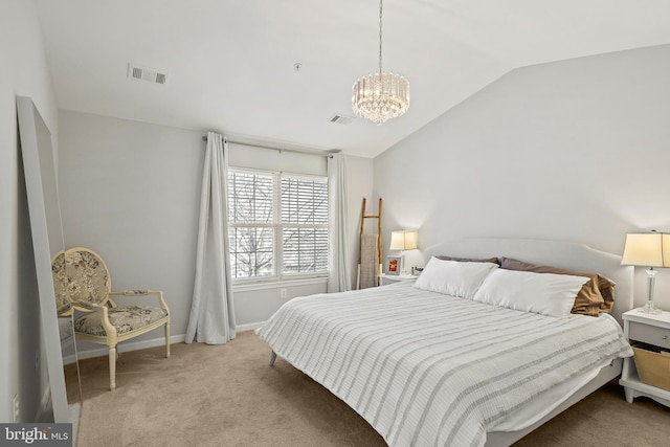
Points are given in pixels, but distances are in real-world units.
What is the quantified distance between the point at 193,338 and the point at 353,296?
194 cm

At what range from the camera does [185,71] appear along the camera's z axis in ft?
9.74

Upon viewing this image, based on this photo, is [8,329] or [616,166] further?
[616,166]

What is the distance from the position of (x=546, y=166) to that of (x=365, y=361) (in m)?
2.65

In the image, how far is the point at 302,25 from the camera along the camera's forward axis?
8.71ft

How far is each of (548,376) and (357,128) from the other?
10.9 feet

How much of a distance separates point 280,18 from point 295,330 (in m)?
2.38

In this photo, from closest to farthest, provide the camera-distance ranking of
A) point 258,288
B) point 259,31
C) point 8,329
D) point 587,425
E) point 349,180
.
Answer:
point 8,329
point 587,425
point 259,31
point 258,288
point 349,180

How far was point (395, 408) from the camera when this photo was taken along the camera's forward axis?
1701 millimetres

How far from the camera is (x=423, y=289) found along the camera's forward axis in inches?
142

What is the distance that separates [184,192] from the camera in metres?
3.85

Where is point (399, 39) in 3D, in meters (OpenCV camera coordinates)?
(0.54, -1.56, 2.88)

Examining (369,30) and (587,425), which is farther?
(369,30)

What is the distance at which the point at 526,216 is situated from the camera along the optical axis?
345cm

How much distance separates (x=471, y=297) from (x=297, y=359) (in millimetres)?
1695

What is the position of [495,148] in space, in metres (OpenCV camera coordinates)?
(1.75, -0.82, 3.72)

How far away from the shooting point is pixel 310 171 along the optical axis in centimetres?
479

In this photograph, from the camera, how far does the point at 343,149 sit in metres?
4.88

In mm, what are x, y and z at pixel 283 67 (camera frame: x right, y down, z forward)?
(-468, -1408, 3082)

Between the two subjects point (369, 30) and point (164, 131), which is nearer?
point (369, 30)

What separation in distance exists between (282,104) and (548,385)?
326 cm

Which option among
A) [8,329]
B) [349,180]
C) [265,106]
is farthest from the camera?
[349,180]

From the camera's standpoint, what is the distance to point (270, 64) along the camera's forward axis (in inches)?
119
